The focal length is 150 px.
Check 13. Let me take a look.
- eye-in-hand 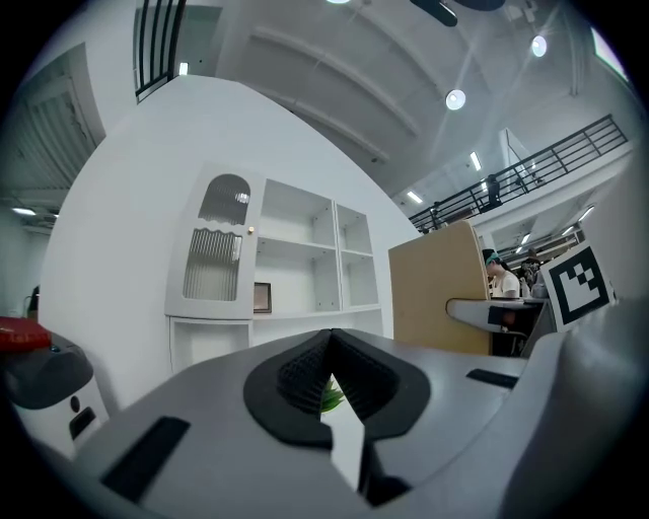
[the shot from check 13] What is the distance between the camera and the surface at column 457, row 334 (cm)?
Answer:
15.5 cm
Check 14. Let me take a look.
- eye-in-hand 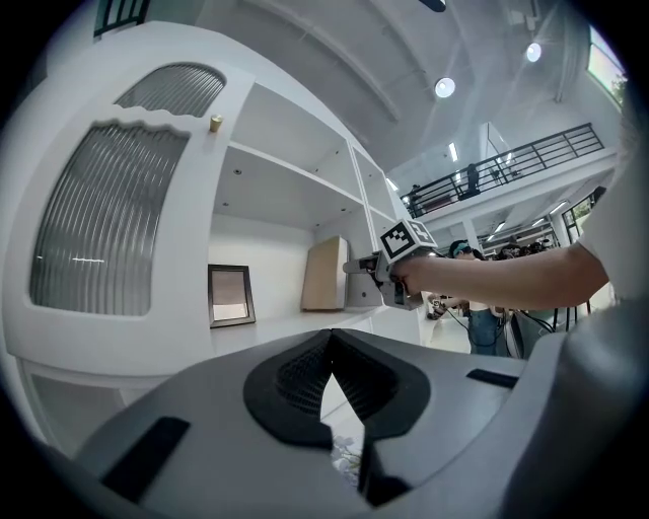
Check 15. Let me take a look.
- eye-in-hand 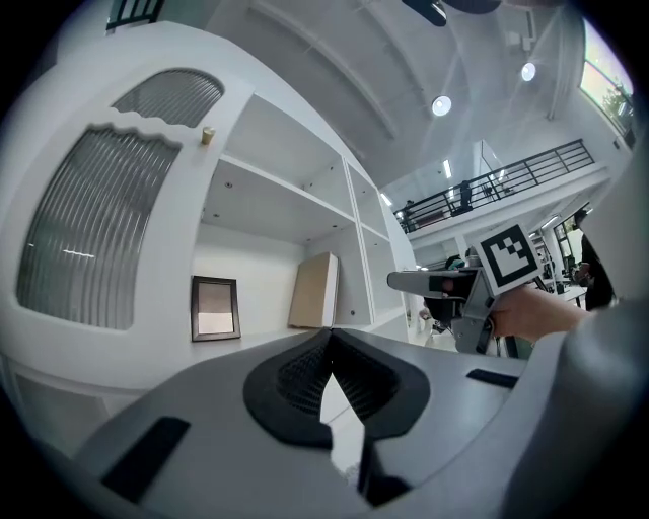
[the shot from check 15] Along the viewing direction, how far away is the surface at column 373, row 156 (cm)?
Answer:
356.9 cm
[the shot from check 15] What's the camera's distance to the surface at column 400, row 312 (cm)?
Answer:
56.9 cm
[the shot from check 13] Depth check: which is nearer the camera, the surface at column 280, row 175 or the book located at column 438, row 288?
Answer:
the book located at column 438, row 288
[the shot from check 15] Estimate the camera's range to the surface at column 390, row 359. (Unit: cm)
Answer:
6.6 cm
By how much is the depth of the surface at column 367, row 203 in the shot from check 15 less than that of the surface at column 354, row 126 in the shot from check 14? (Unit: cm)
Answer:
211.5 cm
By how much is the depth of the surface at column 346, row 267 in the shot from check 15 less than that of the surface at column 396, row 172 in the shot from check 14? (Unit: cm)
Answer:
377.2 cm
